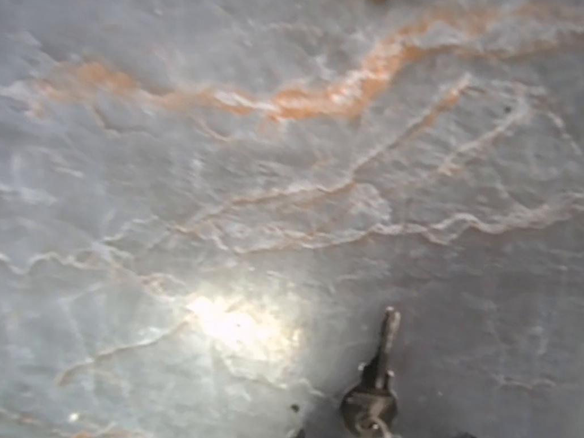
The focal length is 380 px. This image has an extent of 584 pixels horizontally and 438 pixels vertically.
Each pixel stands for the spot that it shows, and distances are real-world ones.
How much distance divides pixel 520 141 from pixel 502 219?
0.016 meters

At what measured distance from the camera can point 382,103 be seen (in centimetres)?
8.2

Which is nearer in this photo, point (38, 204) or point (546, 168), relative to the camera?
point (546, 168)

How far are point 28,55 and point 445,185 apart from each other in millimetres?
97

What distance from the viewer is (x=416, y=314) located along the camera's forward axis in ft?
0.280

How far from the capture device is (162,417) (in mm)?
108

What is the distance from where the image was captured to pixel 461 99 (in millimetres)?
77

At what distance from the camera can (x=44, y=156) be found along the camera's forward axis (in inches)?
4.17

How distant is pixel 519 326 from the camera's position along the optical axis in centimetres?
7.9

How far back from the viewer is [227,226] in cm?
9.6

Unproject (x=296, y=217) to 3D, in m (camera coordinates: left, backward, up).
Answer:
(-0.002, -0.091, 0.000)

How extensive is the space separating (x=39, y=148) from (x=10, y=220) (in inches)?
0.75

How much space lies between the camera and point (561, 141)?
0.072 meters

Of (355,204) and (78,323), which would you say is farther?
(78,323)

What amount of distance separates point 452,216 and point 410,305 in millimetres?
22

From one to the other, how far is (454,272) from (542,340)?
0.087 feet

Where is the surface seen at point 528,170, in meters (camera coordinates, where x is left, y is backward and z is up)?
(-0.051, -0.074, 0.010)

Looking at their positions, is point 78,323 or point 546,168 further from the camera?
point 78,323

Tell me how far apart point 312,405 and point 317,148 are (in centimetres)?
6.0

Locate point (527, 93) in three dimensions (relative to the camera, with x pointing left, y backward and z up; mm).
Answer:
(-50, -73, 25)

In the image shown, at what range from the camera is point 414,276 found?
0.277 feet
